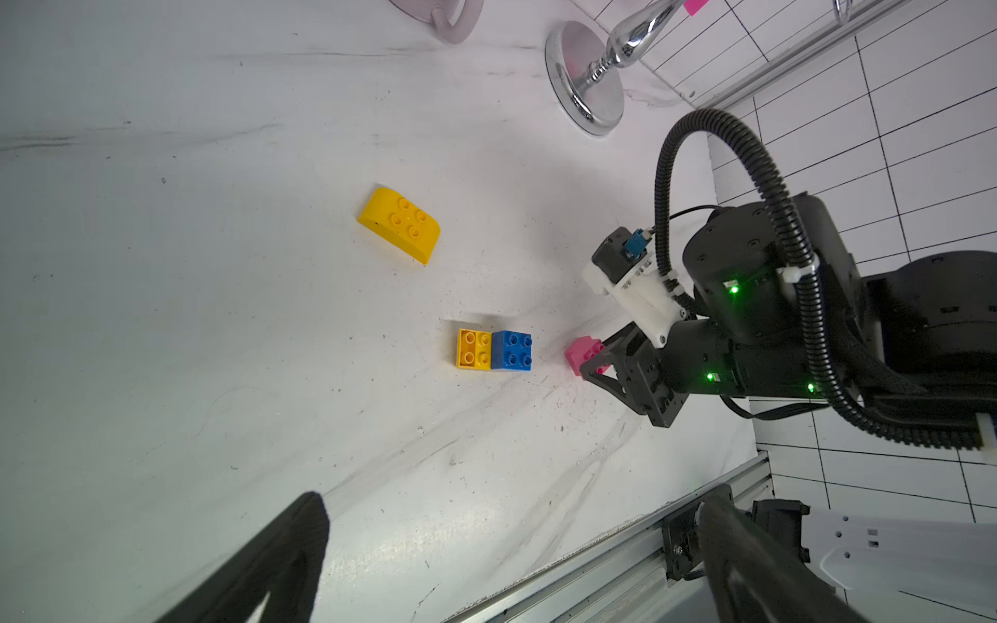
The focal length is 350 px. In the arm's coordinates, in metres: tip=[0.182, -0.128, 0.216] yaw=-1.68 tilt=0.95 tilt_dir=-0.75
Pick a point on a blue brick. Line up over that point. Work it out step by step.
Blue brick: pixel (510, 344)
Where the gripper would land: (332, 445)
Offset right in the image ≈ 0.125 m
Offset up in the image ≈ 0.074 m
Image right, in the arm's axes = (cos(yaw), sin(yaw)) = (cos(-1.68), sin(-1.68)) = (-0.109, -0.994)
Image up, in the arm's axes = (-sin(yaw), cos(yaw)) = (0.994, -0.109)
Move = offset right × image right + offset up × image up = 0.125 × (-0.109, -0.994) + 0.074 × (0.994, -0.109) = (0.060, -0.132) m
New position = tip + move = (0.182, -0.128) + (0.060, -0.132) = (0.242, -0.260) m
Distance to move = √(0.060² + (-0.132)²) = 0.145 m
Lined up before the move (within 0.02 m)? 0.145 ≥ 0.02, so no
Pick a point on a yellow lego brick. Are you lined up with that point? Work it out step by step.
Yellow lego brick: pixel (389, 215)
Where the gripper would land: (332, 445)
Offset right in the image ≈ 0.018 m
Offset up in the image ≈ 0.164 m
Image right, in the arm's axes = (cos(yaw), sin(yaw)) = (cos(-1.68), sin(-1.68)) = (-0.109, -0.994)
Image up, in the arm's axes = (-sin(yaw), cos(yaw)) = (0.994, -0.109)
Move = offset right × image right + offset up × image up = 0.018 × (-0.109, -0.994) + 0.164 × (0.994, -0.109) = (0.161, -0.036) m
New position = tip + move = (0.182, -0.128) + (0.161, -0.036) = (0.343, -0.164) m
Distance to move = √(0.161² + (-0.036)²) = 0.165 m
Lined up (within 0.02 m)? 0.165 ≥ 0.02, so no
